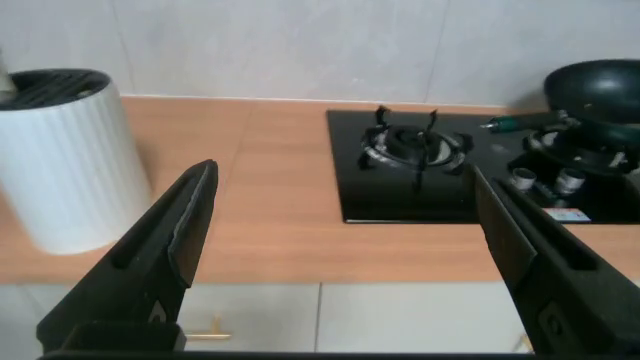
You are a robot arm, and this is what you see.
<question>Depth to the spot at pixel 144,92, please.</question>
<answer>82.7 centimetres</answer>
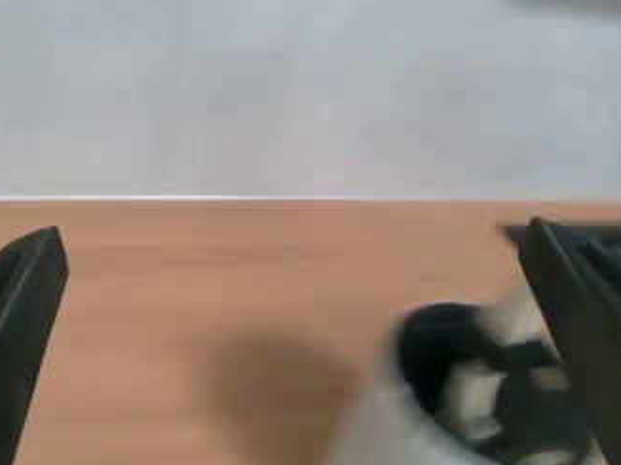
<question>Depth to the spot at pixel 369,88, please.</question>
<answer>78.3 centimetres</answer>
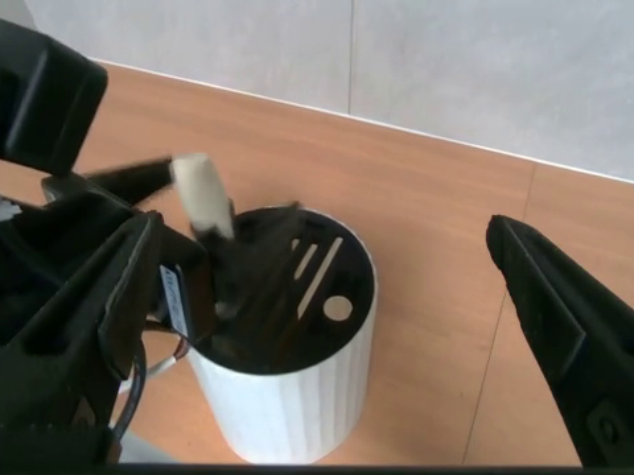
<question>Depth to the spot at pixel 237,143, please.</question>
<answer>73.2 centimetres</answer>
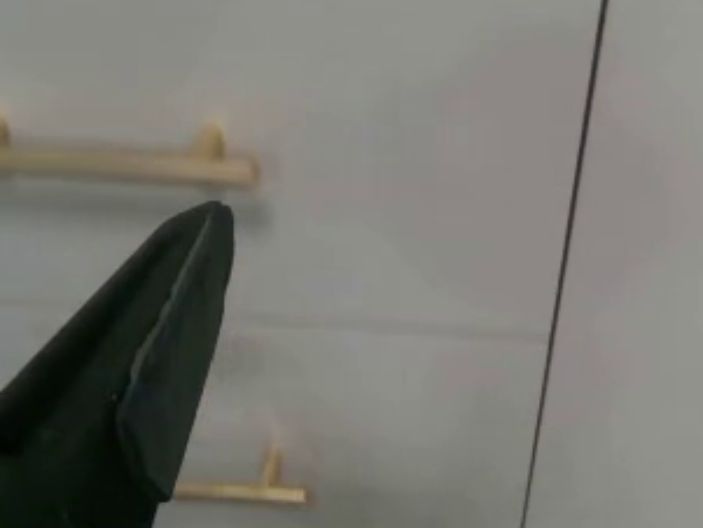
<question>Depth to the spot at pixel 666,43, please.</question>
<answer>25.2 centimetres</answer>
